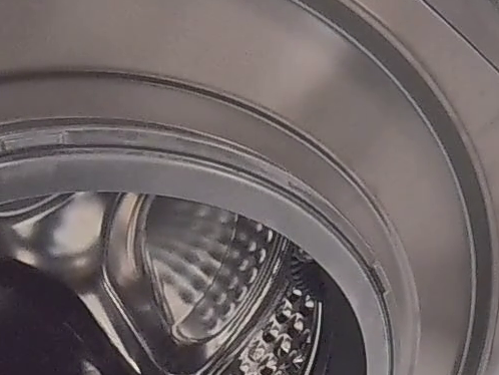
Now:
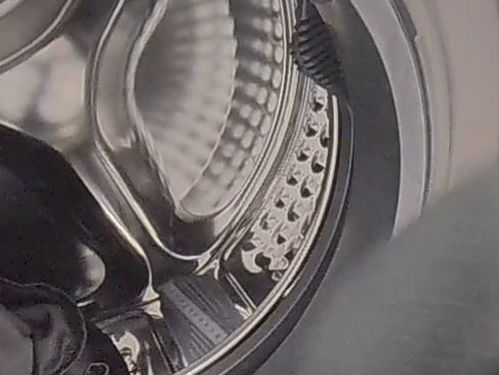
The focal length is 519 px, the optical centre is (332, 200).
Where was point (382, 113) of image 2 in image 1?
[352, 341]
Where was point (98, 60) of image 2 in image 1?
[111, 214]
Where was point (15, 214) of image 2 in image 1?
[25, 326]
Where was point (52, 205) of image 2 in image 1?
[59, 322]
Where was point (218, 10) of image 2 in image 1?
hidden
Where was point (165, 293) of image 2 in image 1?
out of view
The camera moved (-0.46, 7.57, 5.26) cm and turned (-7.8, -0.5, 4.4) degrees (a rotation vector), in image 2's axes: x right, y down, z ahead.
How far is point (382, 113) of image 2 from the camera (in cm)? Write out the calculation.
In image 1: (352, 341)
Lens distortion: small
Corrected for the turn = (352, 341) rotated by (7.8, 0.5, -4.4) degrees = (364, 265)
Parallax in y = 265 - 113 = 152 px
Pixels from centre = 265 - 200 = 65 px
Depth = (focal length * move down - pixels from centre * move ahead) / parallax = (519 * 7.57 - 65 * 5.26) / 152 = (3928.83 - 341.9) / 152 = 3586.93 / 152 = 23.6 cm
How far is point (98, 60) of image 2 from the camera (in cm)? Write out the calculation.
In image 1: (111, 214)
Lens distortion: too large to triangulate
Estimated depth ≈ 39.7 cm
